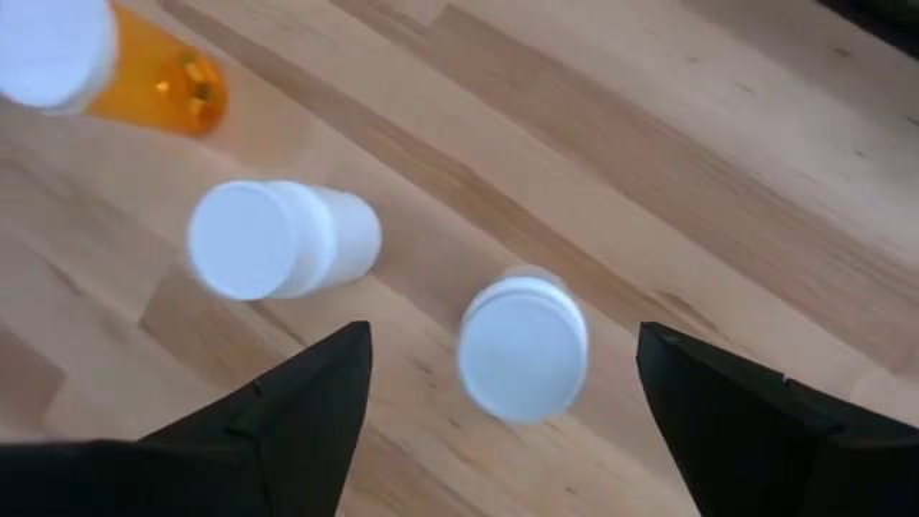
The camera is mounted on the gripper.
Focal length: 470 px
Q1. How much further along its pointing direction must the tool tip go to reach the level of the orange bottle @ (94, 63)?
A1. 6.1 centimetres.

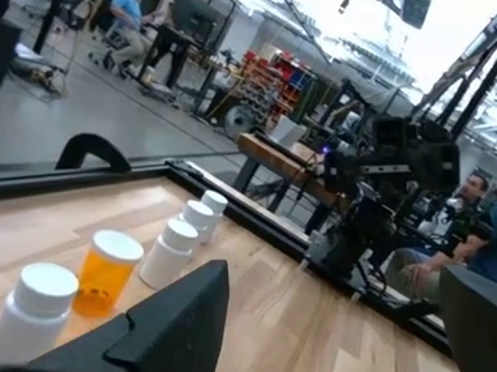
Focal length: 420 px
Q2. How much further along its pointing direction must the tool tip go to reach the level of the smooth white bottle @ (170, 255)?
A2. 30.9 centimetres.

